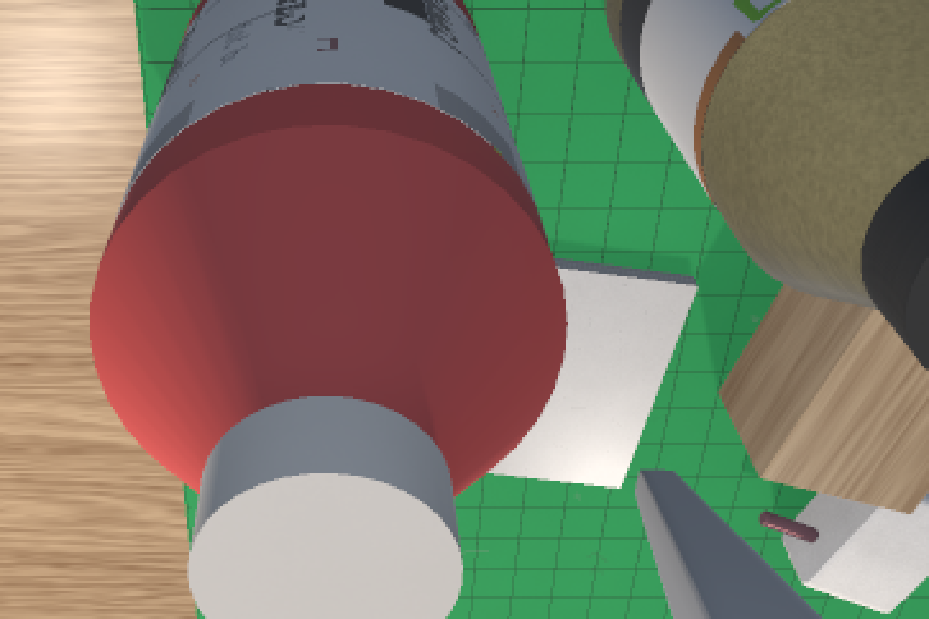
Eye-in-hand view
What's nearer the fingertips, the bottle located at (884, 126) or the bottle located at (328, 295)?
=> That would be the bottle located at (328, 295).
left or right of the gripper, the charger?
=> Pretty sure it's right.
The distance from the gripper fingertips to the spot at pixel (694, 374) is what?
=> My estimate: 17.2 centimetres.
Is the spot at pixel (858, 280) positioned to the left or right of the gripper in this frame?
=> Hmm, right.
